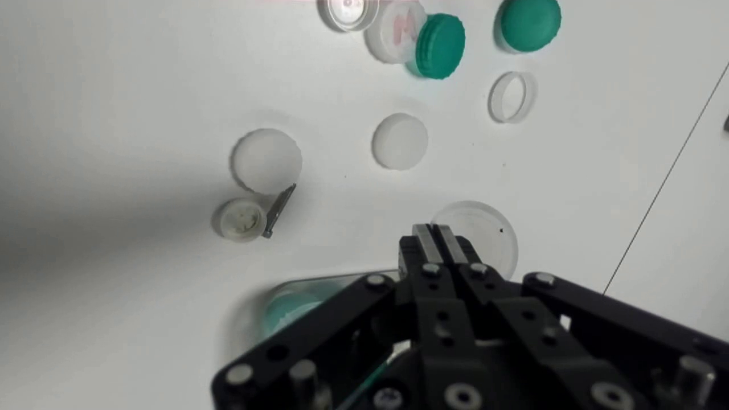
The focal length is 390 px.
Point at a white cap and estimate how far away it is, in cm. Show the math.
Location: (401, 132)
Edges: (394, 169), (405, 114)
Span in the image = √((405 − 394)² + (169 − 114)²) = 56 px
Real span ≈ 3.9 cm
Depth = focal length × real span ÷ span in the image = 390 × 3.9 ÷ 56 = 27.2 cm
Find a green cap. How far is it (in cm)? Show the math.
Location: (530, 16)
Edges: (501, 26), (559, 26)
Span in the image = 559 − 501 = 58 px
Real span ≈ 3.9 cm
Depth = focal length × real span ÷ span in the image = 390 × 3.9 ÷ 58 = 26.2 cm
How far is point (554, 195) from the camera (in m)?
0.394
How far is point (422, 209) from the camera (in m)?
0.315
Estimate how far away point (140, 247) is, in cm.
22.2
